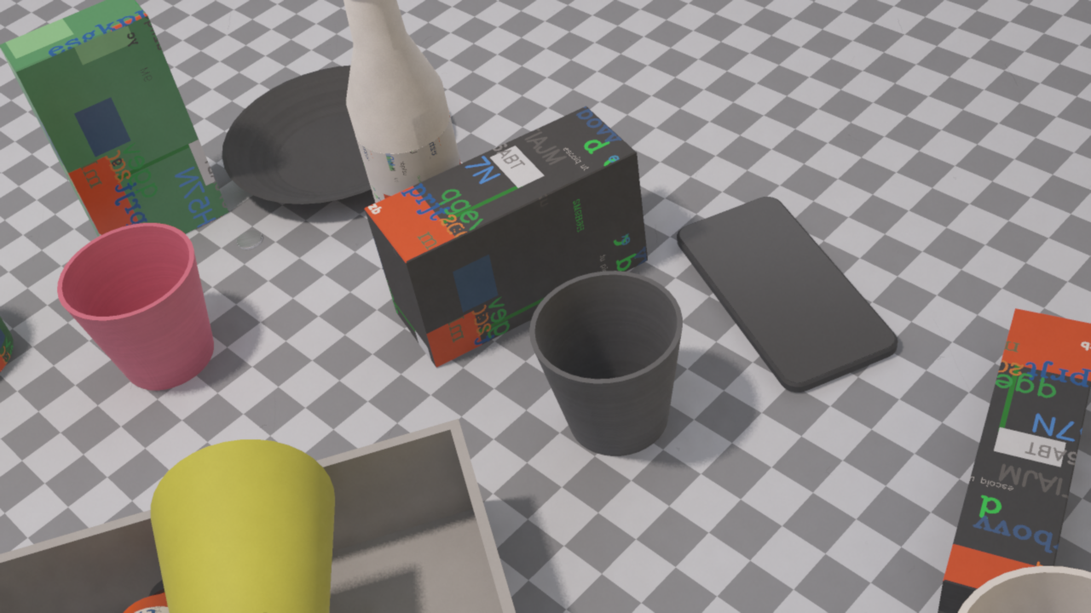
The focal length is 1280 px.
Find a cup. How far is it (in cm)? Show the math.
Location: (608, 346)
Edges: (582, 276), (657, 438)
Size in the image = √((657 - 582)² + (438 - 276)²) = 179 px
Physical size ≈ 10.3 cm
Distance = focal length × physical size / size in the image = 1280 × 10.3 / 179 = 73.7 cm
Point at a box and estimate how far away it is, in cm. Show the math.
Location: (116, 118)
Edges: (55, 154), (182, 101)
Size in the image = √((182 - 55)² + (154 - 101)²) = 138 px
Physical size ≈ 9.0 cm
Distance = focal length × physical size / size in the image = 1280 × 9.0 / 138 = 83.5 cm
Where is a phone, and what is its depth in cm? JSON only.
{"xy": [786, 295], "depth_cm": 80.2}
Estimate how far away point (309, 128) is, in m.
0.997
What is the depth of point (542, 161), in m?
0.789
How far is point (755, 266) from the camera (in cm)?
82.3
